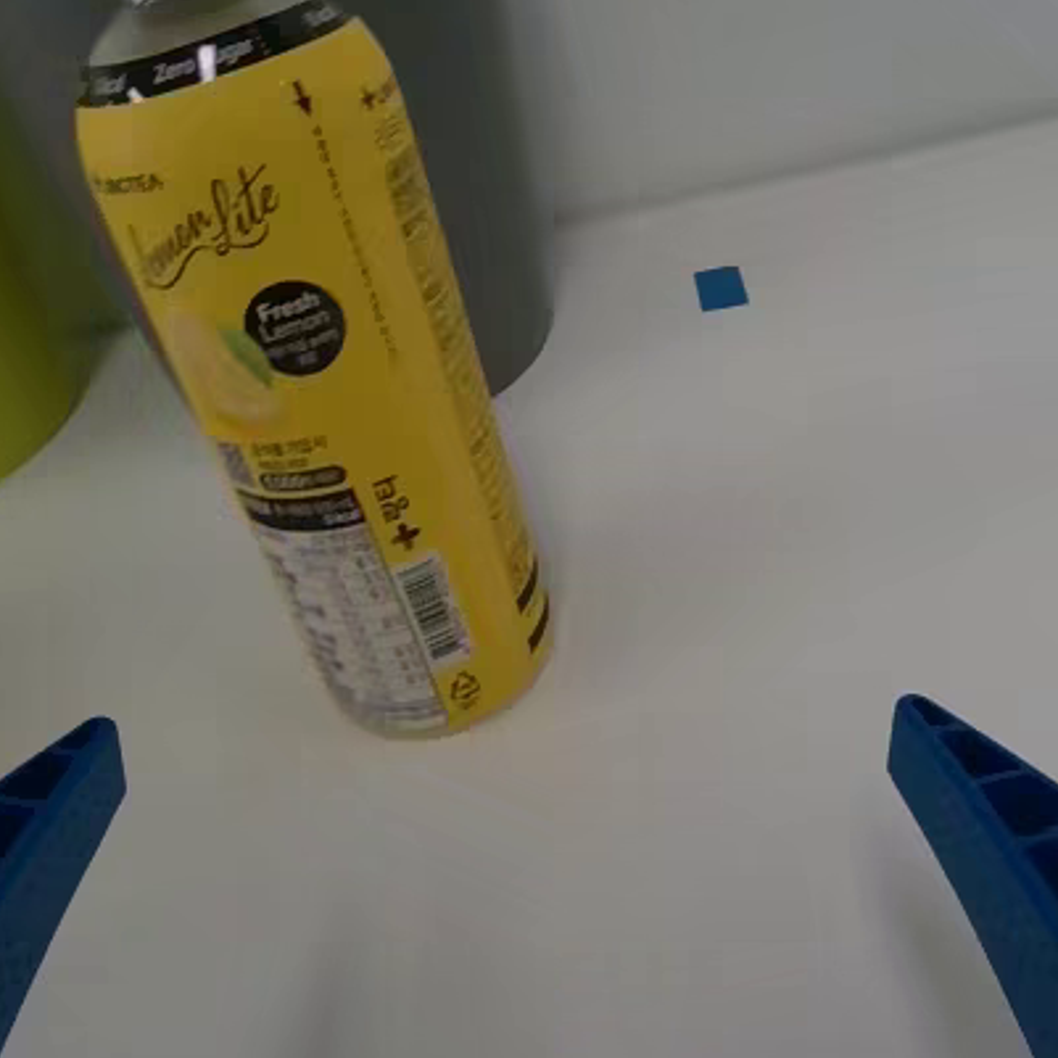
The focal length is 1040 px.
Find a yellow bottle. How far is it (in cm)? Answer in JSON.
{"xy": [273, 199], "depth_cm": 18.4}
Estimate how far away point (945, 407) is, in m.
0.325
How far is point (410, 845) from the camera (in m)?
0.235
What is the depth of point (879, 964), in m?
0.188
